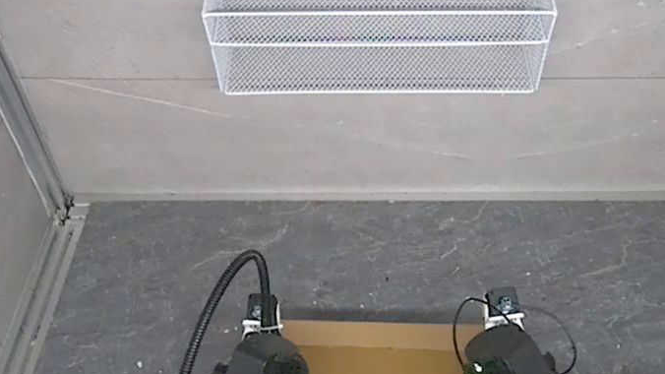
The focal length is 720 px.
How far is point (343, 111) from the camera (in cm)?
113.5
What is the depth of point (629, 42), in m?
1.051
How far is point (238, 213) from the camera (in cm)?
122.6
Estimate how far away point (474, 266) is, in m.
1.143
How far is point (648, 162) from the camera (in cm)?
122.4
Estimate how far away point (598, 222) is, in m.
1.211
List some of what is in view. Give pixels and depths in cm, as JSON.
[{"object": "white wire mesh basket", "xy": [264, 26], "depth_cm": 91.9}]
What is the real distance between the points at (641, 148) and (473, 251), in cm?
34.0
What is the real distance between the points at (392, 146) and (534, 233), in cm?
27.9
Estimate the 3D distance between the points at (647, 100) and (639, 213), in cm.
19.7
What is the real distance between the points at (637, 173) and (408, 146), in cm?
40.7
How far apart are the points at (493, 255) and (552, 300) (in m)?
0.123
